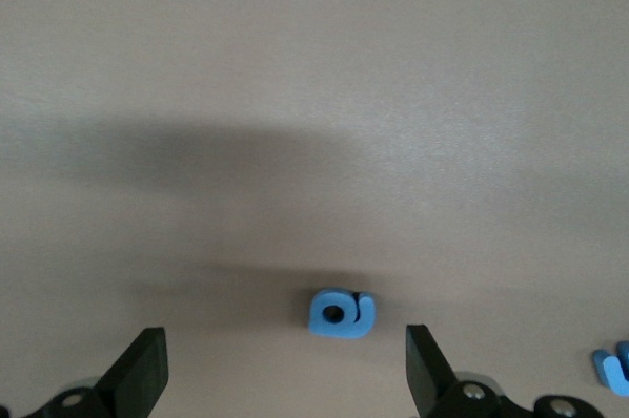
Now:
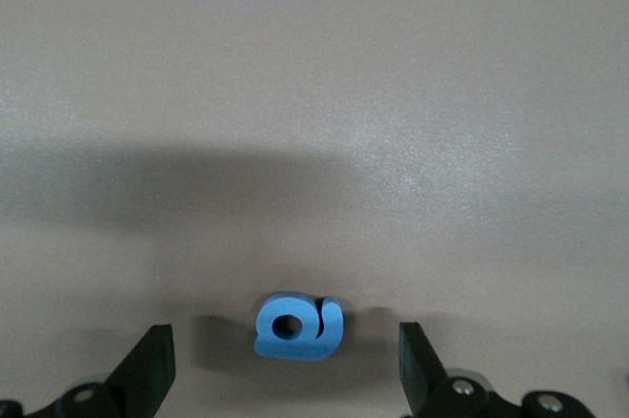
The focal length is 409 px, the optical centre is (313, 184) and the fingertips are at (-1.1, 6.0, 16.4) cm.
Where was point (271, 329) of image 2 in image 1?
[321, 316]
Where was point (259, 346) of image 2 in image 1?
[311, 327]
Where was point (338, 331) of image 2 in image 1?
[371, 317]
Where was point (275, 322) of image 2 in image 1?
[323, 311]
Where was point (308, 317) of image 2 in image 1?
[349, 307]
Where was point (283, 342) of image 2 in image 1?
[330, 325]
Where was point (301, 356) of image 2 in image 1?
[343, 335]
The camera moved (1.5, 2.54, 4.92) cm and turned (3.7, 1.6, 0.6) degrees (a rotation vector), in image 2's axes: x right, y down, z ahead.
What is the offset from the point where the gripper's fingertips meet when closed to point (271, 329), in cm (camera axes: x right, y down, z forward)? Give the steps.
Match in image 1: (321, 316)
Lens distortion: small
Without the rotation = (321, 316) rotated by (-3.7, -1.6, -0.6) degrees = (311, 346)
Disparity in x = 311 - 271 = 40 px
Pixels from centre = 311 - 313 = -2 px
Depth = (focal length · move right - pixels from centre · move ahead) / disparity = (409 · 1.5 - (-2) · 4.92) / 40 = (613.5 - (-9.84)) / 40 = 623.34 / 40 = 15.6 cm
Right of the camera = (x - centre x) · depth / focal length = (271 - 313) · 15.6 / 409 = -1.6 cm
Down from the camera = (y - centre y) · depth / focal length = (329 - 184) · 15.6 / 409 = 5.5 cm
From the fingertips = (right, down, depth) - fingertips = (-1.6, 5.5, 15.6) - (-1.1, 6.0, 16.4) = (-0.5, -0.5, -0.8) cm
Between the fingers? yes
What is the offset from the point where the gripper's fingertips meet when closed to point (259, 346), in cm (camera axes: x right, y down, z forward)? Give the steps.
Match in image 1: (311, 327)
Lens distortion: small
Without the rotation = (311, 327) rotated by (-3.7, -1.6, -0.6) degrees = (301, 358)
Disparity in x = 301 - 259 = 42 px
Pixels from centre = 301 - 313 = -12 px
Depth = (focal length · move right - pixels from centre · move ahead) / disparity = (409 · 1.5 - (-12) · 4.92) / 42 = (613.5 - (-59.04)) / 42 = 672.54 / 42 = 16.0 cm
Right of the camera = (x - centre x) · depth / focal length = (259 - 313) · 16.0 / 409 = -2.1 cm
Down from the camera = (y - centre y) · depth / focal length = (346 - 184) · 16.0 / 409 = 6.3 cm
From the fingertips = (right, down, depth) - fingertips = (-2.1, 6.3, 16.0) - (-1.1, 6.0, 16.4) = (-1.0, 0.3, -0.4) cm
Between the fingers? yes
